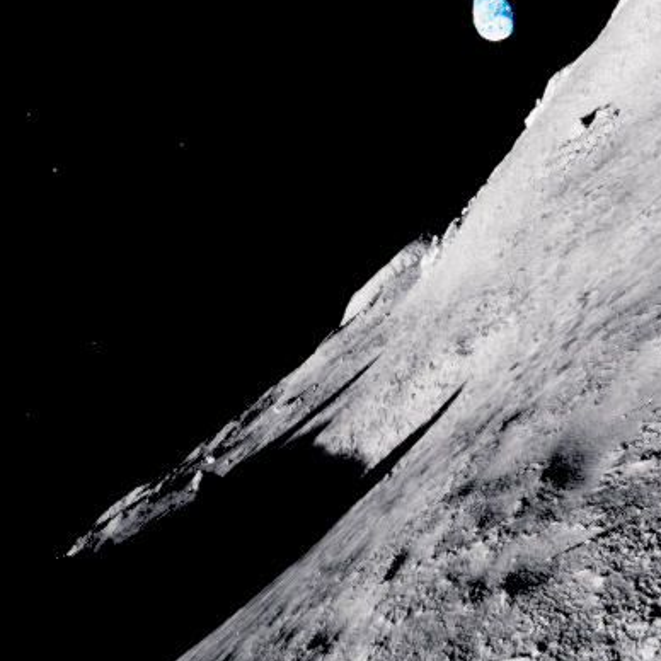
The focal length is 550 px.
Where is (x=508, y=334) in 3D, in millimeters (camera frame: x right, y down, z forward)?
(9613, 369, 29513)

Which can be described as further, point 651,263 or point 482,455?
point 651,263

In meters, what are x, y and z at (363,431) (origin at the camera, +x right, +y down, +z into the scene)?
(2.81, 8.57, 44.56)

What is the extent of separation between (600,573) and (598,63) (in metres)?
71.1

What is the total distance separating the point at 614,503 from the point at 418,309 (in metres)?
76.3

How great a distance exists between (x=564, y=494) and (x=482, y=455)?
3.04m

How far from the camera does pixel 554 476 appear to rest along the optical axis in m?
4.16

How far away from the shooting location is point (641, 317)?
666 cm

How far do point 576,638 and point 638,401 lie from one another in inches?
98.1

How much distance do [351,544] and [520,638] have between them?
7.09 metres

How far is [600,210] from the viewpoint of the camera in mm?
31657

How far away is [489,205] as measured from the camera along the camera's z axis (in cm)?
7244

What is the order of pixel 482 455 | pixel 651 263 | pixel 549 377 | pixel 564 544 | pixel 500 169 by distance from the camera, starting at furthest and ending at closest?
pixel 500 169 → pixel 651 263 → pixel 549 377 → pixel 482 455 → pixel 564 544

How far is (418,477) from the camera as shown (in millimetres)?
10527

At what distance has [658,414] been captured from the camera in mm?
3726

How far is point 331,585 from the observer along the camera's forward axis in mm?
7205

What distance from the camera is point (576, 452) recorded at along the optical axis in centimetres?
428

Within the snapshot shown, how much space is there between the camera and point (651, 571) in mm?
2317

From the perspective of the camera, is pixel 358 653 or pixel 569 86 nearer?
pixel 358 653

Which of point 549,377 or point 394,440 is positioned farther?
point 394,440

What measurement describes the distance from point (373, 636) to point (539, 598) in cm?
163

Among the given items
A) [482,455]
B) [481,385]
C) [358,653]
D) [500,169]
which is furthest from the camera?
[500,169]

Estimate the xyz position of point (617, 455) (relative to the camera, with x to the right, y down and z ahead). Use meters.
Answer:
(1.95, 0.86, 3.65)
